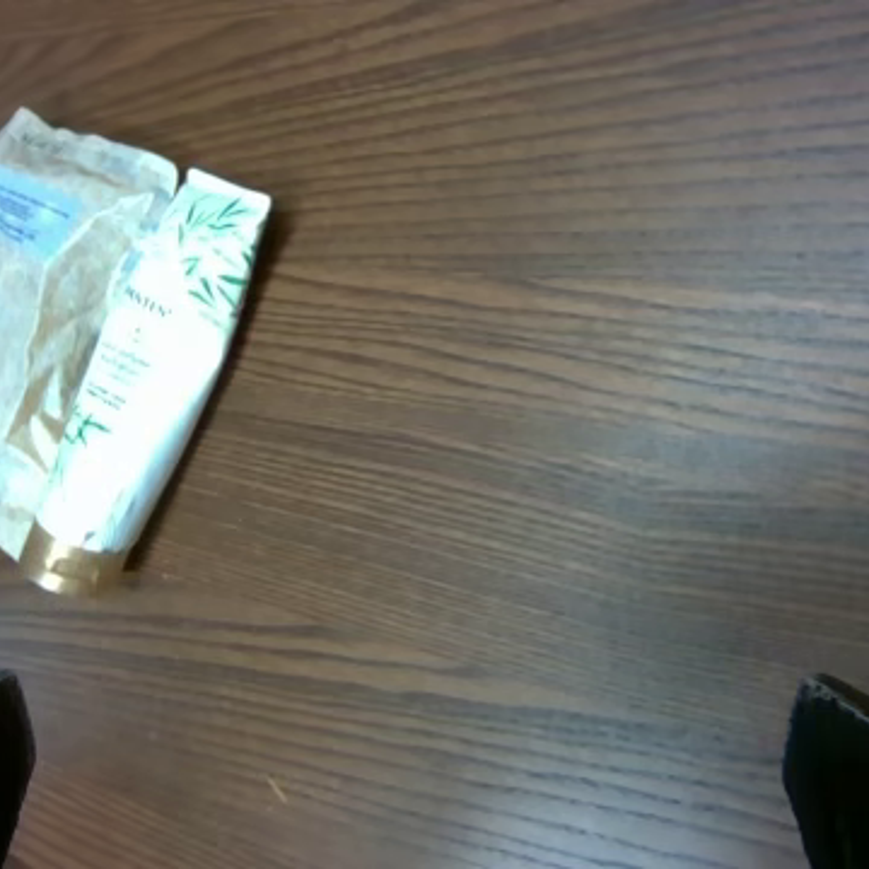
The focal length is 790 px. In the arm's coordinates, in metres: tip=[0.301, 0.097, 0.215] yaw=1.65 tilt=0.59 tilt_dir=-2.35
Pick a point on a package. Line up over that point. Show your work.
Package: pixel (63, 194)
Going straight down, the gripper lands at: (642, 527)
Gap right in the picture ≈ -0.287 m
Gap up in the picture ≈ 0.158 m
Picture right, in the arm's axes = (cos(yaw), sin(yaw)) = (cos(1.65), sin(1.65)) = (-0.079, 0.997)
Picture up, in the arm's axes = (-sin(yaw), cos(yaw)) = (-0.997, -0.079)
Move = gap right × picture right + gap up × picture up = -0.287 × (-0.079, 0.997) + 0.158 × (-0.997, -0.079) = (-0.135, -0.299) m
Target = tip + move = (0.301, 0.097) + (-0.135, -0.299) = (0.166, -0.202) m
Distance to move = √((-0.135)² + (-0.299)²) = 0.328 m
Lined up to begin with (within 0.02 m)? 0.328 ≥ 0.02, so no
